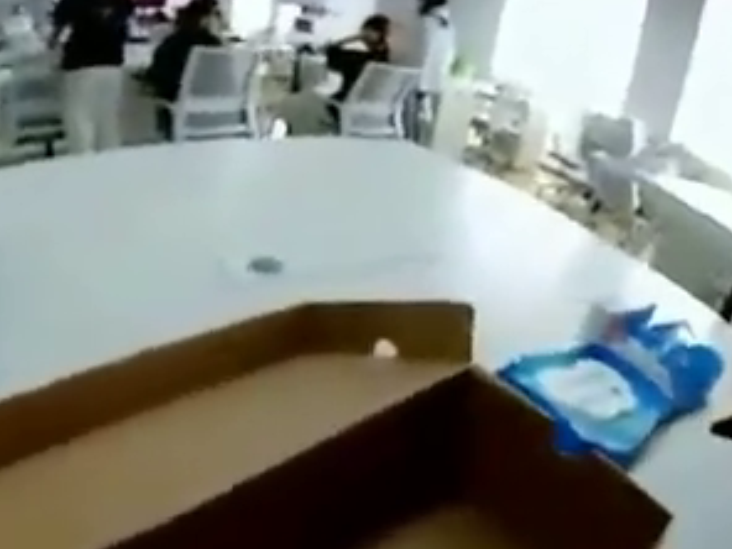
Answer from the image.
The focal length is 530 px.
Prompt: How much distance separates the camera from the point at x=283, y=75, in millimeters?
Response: Depth: 3871 millimeters.

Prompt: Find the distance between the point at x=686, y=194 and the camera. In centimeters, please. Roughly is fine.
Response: 225 centimeters.

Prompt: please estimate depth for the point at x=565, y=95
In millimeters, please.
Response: The depth is 4714 millimeters.

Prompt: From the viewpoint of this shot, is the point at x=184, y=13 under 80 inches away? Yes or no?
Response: No.

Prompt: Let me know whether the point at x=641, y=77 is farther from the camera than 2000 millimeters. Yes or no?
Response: Yes.

